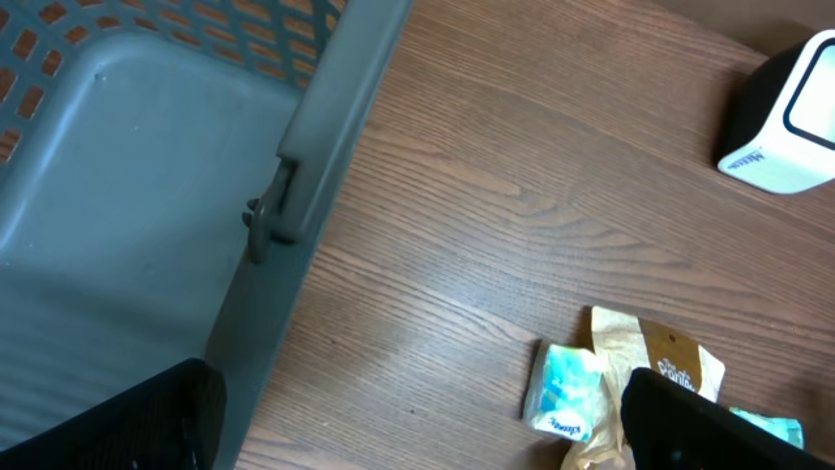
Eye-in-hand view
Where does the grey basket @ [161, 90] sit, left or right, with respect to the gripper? Left
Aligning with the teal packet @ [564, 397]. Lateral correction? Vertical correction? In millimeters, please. Right by 121mm, then down by 202mm
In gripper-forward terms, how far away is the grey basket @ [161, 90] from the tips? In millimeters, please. ~295mm
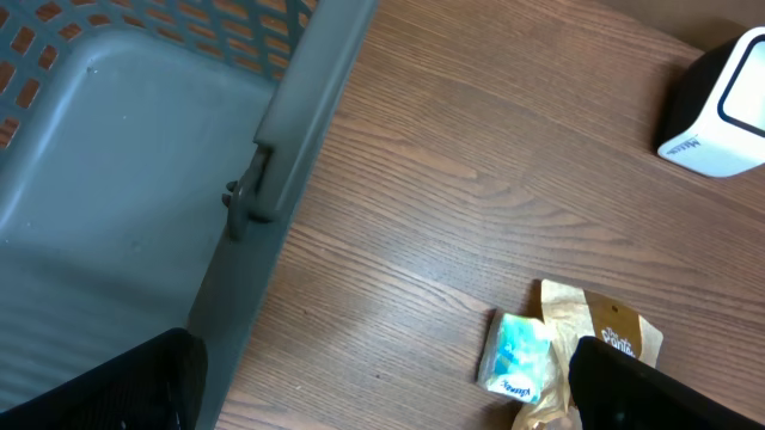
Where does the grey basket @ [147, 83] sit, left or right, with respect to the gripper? Left
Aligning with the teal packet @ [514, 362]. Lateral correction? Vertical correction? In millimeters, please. Right by 118mm, then down by 201mm
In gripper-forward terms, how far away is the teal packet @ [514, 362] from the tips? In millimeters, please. ~186mm
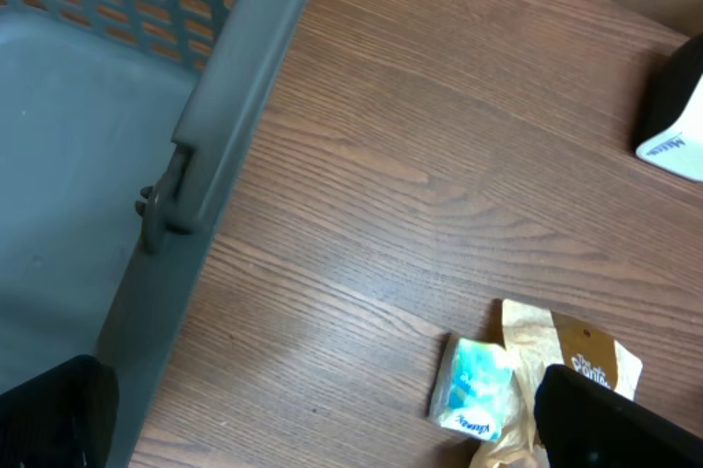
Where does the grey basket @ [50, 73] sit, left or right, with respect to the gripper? Left
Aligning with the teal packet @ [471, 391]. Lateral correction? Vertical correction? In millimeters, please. Right by 119mm, then down by 199mm
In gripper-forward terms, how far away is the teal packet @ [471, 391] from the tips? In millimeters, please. ~187mm
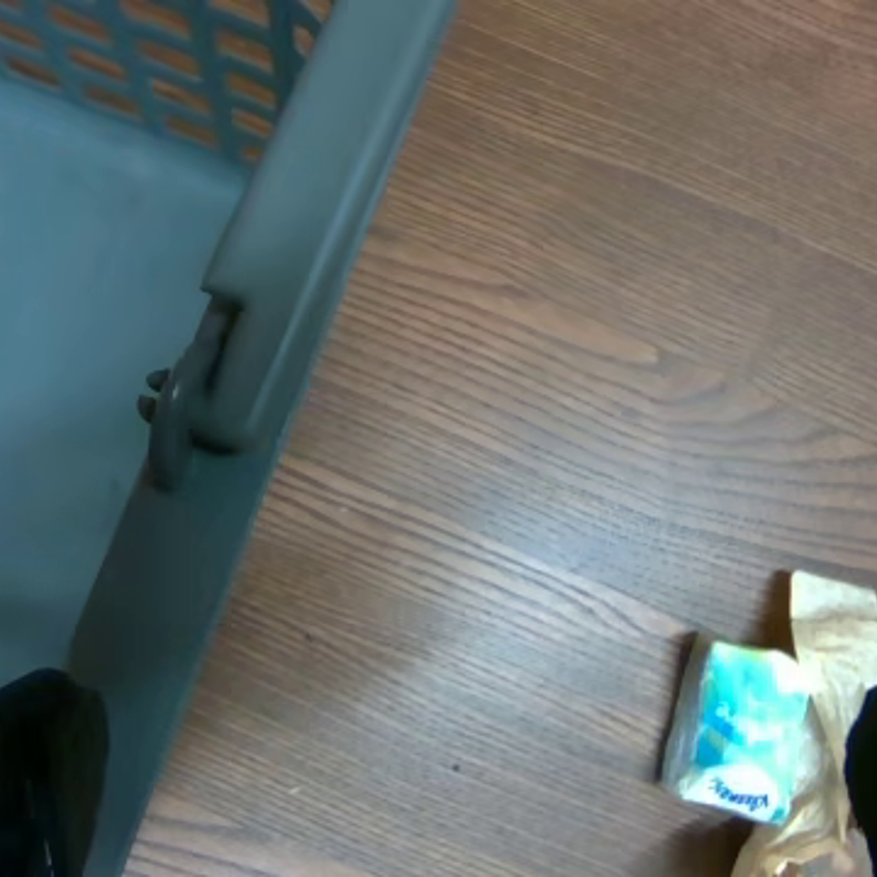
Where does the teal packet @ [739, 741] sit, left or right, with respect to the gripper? Right
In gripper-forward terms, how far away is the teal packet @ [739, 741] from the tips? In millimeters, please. ~185mm
